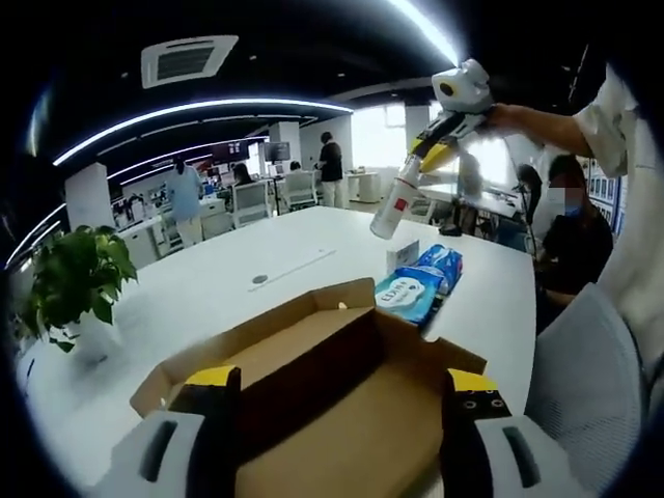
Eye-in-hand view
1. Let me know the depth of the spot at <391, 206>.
26.7cm
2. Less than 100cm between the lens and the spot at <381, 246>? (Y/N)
Y
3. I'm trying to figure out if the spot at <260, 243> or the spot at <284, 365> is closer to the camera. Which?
the spot at <284, 365>
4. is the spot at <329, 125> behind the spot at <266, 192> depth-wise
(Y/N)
Y
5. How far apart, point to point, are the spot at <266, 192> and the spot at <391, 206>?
249.8cm
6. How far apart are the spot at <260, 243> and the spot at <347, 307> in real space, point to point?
56.4cm
